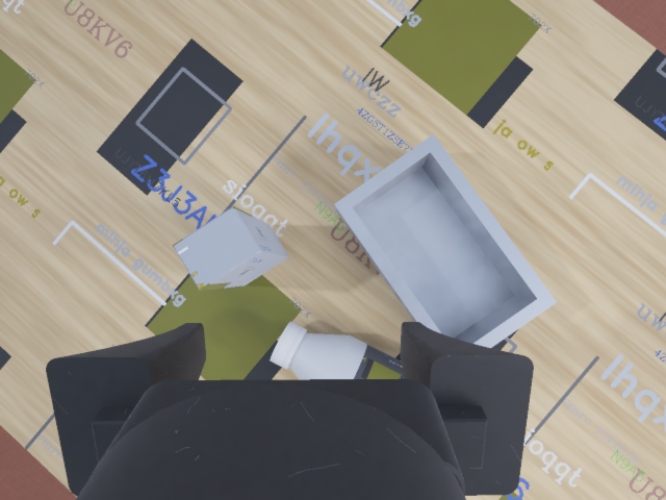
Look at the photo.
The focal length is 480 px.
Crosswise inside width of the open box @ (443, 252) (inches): 2.4
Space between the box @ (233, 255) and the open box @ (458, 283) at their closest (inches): 1.9
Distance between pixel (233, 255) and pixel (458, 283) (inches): 6.6
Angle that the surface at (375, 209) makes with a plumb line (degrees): 89
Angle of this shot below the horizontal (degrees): 86
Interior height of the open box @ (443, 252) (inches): 1.7
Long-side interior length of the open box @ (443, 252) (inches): 4.5
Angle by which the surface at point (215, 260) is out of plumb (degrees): 90
